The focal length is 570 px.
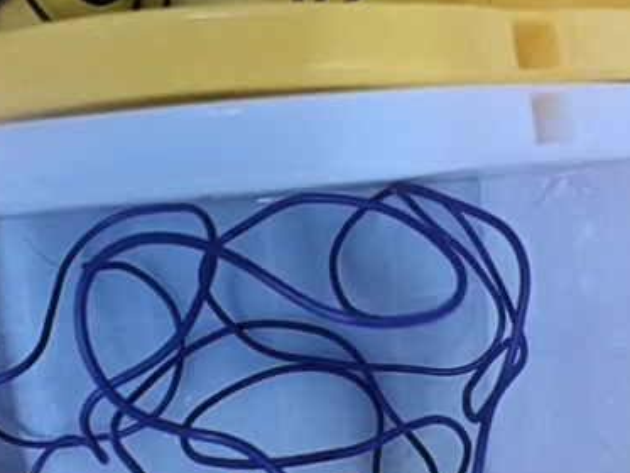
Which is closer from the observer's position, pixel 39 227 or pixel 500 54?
pixel 500 54

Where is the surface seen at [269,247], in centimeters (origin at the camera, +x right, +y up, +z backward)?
(-1.1, -0.3, -14.0)

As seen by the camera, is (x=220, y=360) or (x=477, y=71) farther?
(x=220, y=360)

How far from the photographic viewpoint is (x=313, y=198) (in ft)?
0.45

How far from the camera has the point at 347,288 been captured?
0.472 feet

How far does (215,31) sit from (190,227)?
79 mm

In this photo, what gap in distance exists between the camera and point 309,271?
142 millimetres

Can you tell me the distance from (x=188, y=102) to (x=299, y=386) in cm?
9.7

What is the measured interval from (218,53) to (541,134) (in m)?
0.04

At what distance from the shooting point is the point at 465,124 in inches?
2.62

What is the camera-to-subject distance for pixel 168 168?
0.202 ft

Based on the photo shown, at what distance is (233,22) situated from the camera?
0.06 m

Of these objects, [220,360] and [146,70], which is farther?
[220,360]

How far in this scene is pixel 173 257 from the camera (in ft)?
0.45

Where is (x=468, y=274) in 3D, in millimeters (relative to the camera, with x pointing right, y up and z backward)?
(40, -10, -147)

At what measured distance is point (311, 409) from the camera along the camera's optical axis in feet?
0.47

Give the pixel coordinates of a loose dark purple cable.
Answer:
[291, 338]
